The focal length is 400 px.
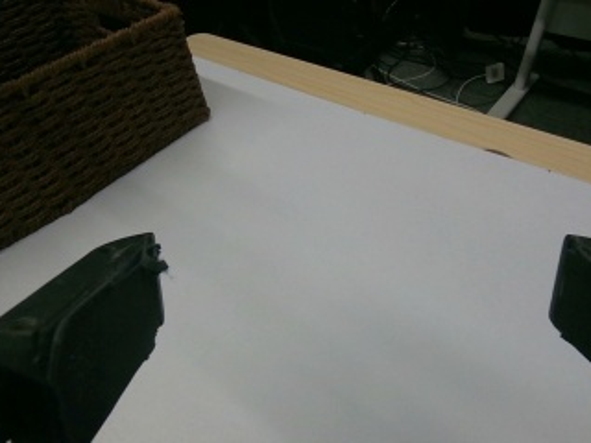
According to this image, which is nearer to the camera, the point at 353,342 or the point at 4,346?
the point at 4,346

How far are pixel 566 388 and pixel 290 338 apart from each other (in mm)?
177

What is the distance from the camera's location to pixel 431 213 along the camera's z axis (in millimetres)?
343

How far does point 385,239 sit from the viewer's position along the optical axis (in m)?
0.331

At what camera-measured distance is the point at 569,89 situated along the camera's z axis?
60.30 inches

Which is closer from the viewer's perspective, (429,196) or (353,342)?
(353,342)

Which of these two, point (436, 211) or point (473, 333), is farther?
point (436, 211)

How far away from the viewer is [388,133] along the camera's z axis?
0.424 metres

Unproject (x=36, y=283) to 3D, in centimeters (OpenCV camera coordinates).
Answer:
(-21.2, 5.1, 34.0)

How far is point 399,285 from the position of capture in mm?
299

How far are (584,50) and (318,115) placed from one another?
184.5 centimetres

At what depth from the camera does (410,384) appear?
0.250 meters

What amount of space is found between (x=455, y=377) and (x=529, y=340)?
59 millimetres

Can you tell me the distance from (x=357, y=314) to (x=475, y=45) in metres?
1.928

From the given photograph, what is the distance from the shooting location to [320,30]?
156.8 centimetres

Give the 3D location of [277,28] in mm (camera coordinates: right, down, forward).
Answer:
(-66, -758, 1575)

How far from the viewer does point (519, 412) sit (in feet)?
0.758

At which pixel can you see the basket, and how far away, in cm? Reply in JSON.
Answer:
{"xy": [48, 111], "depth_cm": 34.6}
